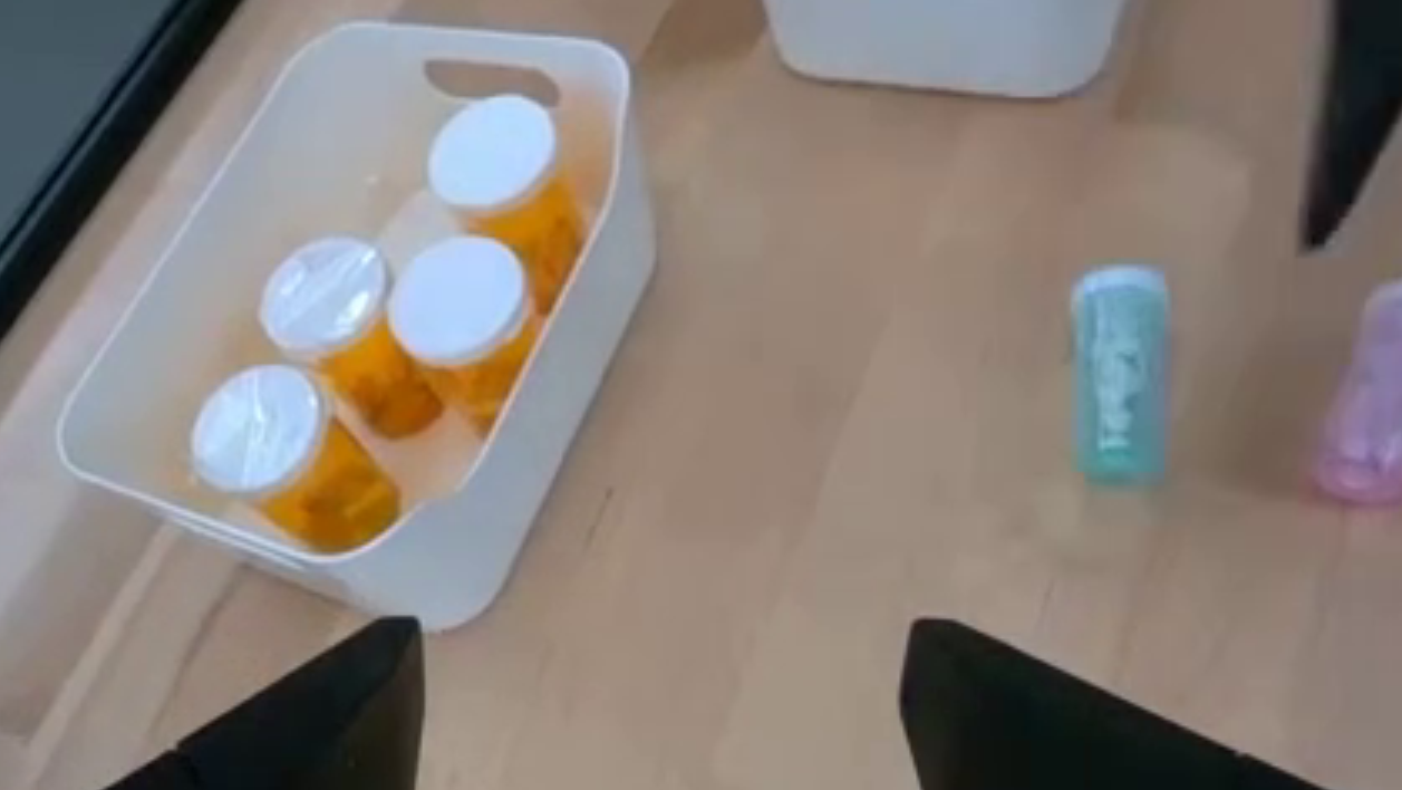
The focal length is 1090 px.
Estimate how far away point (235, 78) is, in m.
0.55
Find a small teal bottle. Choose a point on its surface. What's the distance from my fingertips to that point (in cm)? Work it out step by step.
Where the fingertips would meet: at (658, 686), depth ≈ 11.0 cm
Small teal bottle: at (1119, 299), depth ≈ 33.1 cm
Ahead = object depth - fingertip depth = 33.1 - 11.0 = 22.1 cm
Right of the fingertips ≈ 16.2 cm
Down from the fingertips ≈ -8.0 cm
Straight-line distance = sqrt(ahead^2 + right^2 + down^2) = sqrt(22.1^2 + 16.2^2 + (-8.0)^2) = 28.5 cm
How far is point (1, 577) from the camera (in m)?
0.44
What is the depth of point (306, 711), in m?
0.08
